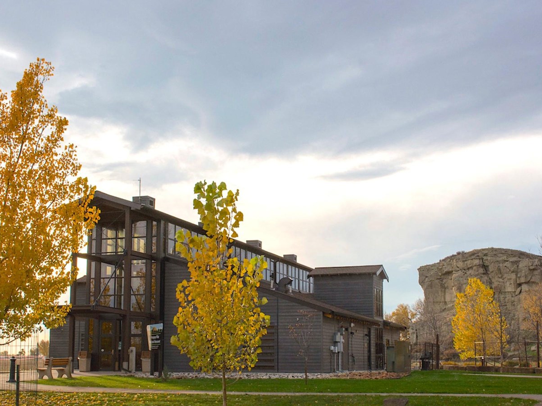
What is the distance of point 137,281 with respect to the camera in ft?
106

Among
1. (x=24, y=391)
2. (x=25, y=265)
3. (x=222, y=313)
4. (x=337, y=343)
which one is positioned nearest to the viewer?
(x=222, y=313)

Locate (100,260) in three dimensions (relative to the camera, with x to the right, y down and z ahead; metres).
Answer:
(-9.19, 3.11, 32.92)

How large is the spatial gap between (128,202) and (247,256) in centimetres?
1241

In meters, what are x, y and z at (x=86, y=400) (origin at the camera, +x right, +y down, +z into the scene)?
(-5.25, 5.63, 17.37)

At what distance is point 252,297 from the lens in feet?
34.4

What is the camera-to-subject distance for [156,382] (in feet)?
80.3

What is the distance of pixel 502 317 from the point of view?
46.5m

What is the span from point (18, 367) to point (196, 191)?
8.12 m

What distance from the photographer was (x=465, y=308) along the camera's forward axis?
158 feet

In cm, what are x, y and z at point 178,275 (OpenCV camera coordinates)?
(-492, 387, 3237)

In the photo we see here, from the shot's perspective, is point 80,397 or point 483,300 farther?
point 483,300

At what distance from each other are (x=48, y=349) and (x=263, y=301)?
38.2 meters

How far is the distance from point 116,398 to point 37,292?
4.27m

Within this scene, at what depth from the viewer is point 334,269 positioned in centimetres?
4123

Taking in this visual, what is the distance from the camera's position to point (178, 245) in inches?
389

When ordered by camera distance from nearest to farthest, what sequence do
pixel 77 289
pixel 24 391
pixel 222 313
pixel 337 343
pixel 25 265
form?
pixel 222 313
pixel 25 265
pixel 24 391
pixel 337 343
pixel 77 289

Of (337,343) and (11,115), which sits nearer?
(11,115)

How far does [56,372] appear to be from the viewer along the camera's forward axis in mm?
30782

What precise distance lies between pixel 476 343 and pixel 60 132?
39681 millimetres

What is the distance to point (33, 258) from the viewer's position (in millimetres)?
15730

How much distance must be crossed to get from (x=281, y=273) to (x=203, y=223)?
3626 cm

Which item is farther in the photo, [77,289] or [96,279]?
[77,289]
